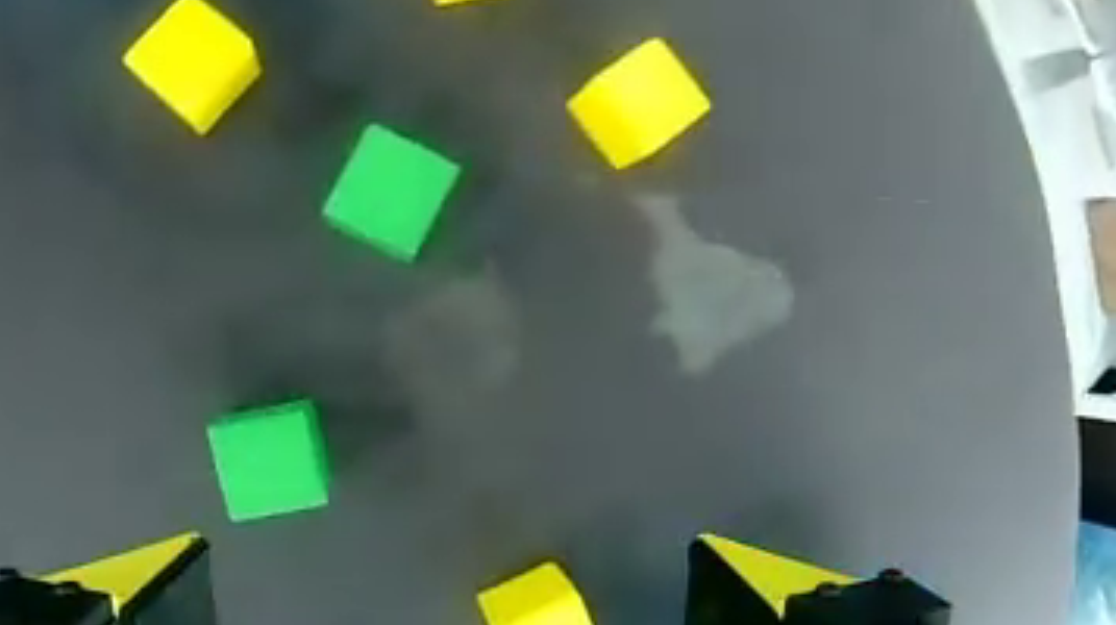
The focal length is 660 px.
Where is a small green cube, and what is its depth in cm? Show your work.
Location: (395, 182)
Endpoints: (364, 242), (416, 143)
Size in pixels = √((416 - 364)² + (242 - 143)²) = 112 px
True size ≈ 3.3 cm
Distance = focal length · true size / size in pixels = 660 · 3.3 / 112 = 19.4 cm
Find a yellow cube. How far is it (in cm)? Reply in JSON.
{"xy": [192, 57], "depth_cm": 17.6}
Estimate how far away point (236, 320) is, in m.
0.205
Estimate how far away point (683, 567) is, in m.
0.227
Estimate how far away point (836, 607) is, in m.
0.070
